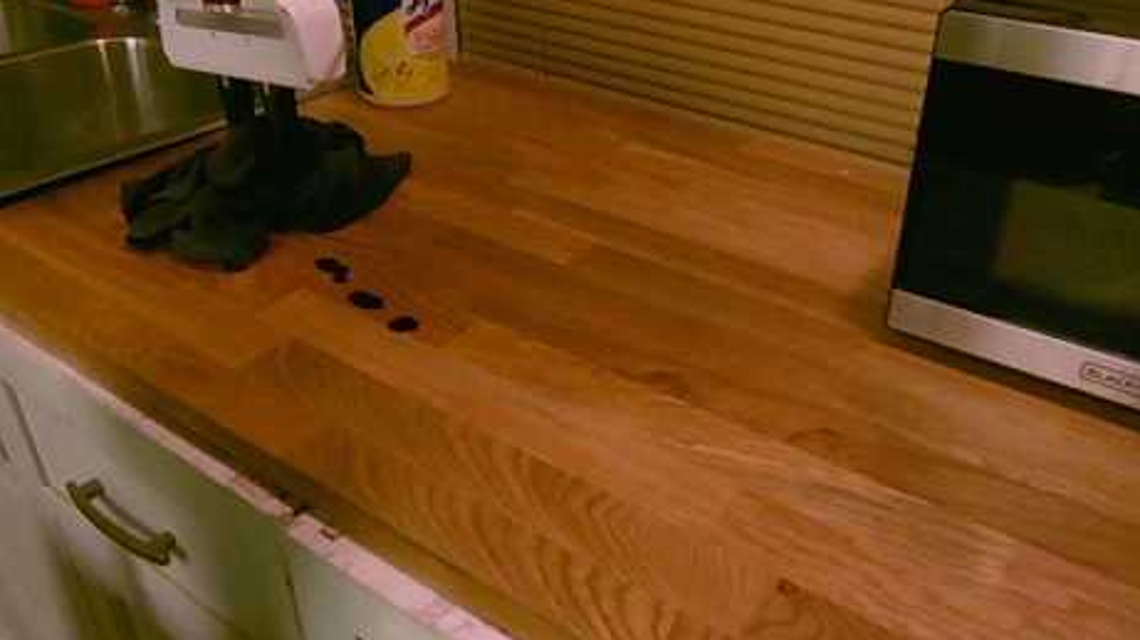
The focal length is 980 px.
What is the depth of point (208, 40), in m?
0.83
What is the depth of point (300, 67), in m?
0.78
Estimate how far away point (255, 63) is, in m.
0.81
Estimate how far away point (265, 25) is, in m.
0.79
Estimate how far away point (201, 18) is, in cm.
83.4
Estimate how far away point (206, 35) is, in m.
0.83
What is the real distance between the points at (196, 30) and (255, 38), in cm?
8.0
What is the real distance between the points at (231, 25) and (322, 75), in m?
0.10
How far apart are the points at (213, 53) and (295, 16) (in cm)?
12.4
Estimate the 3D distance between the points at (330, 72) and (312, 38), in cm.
3.1
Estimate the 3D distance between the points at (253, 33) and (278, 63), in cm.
3.4
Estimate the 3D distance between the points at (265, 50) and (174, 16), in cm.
12.1
